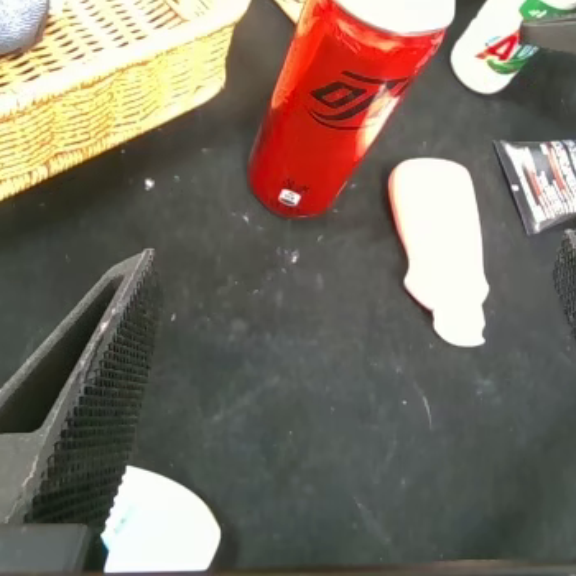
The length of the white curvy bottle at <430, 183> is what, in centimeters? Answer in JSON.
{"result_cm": 11.7}
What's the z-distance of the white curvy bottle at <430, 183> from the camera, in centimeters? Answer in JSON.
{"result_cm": 32.4}
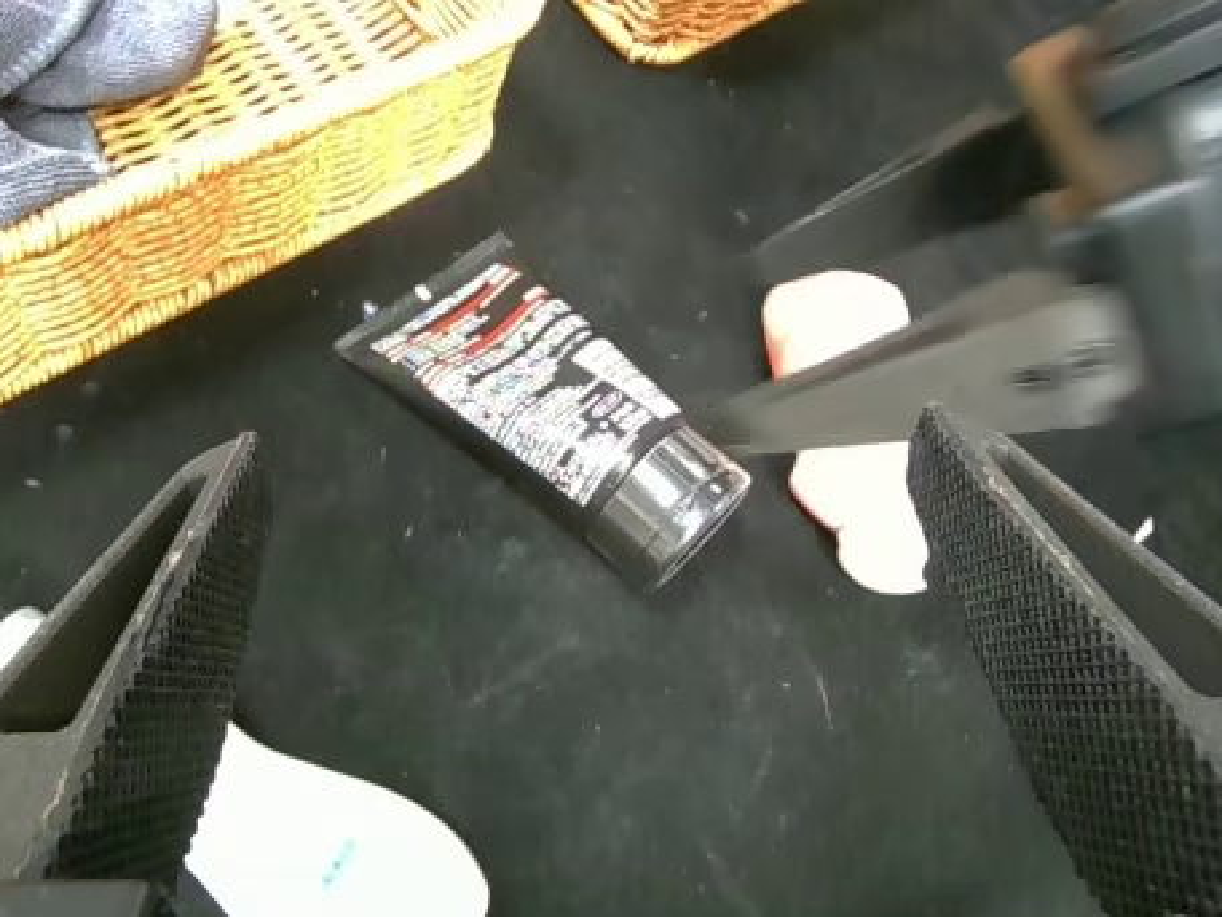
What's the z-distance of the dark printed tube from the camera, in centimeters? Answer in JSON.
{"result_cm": 27.4}
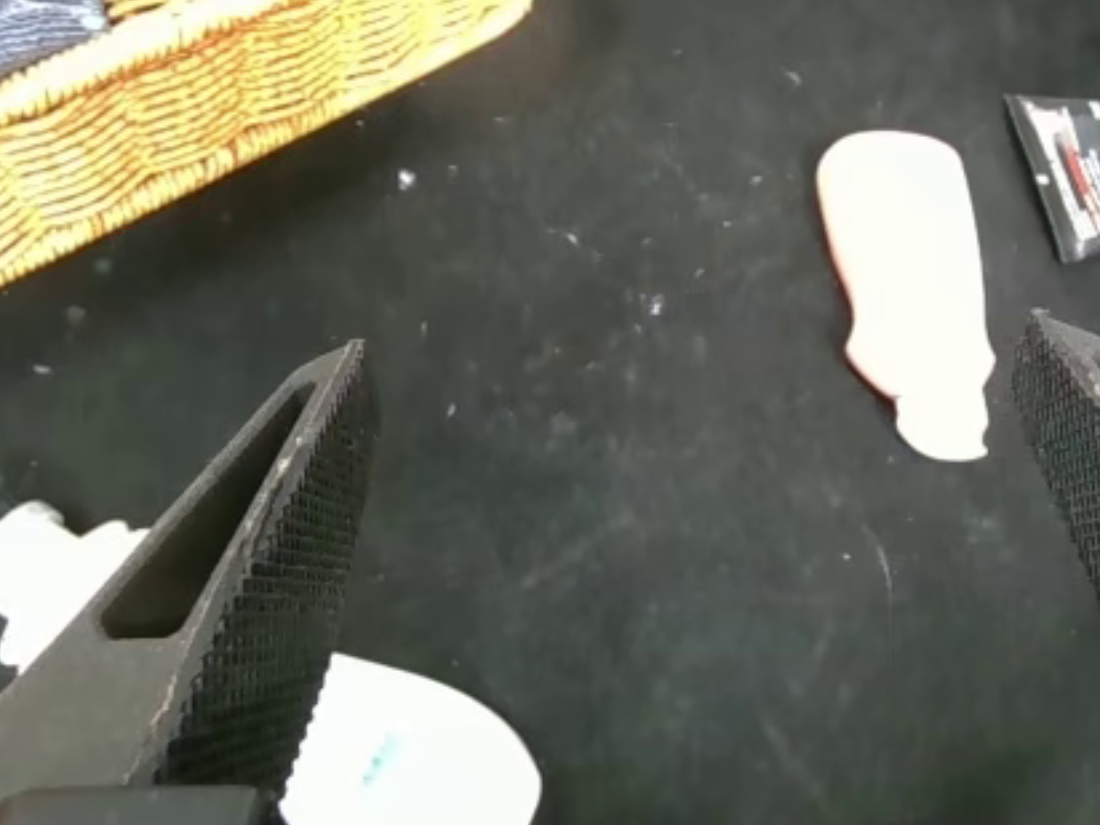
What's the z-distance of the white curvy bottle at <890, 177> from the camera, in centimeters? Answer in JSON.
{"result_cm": 29.9}
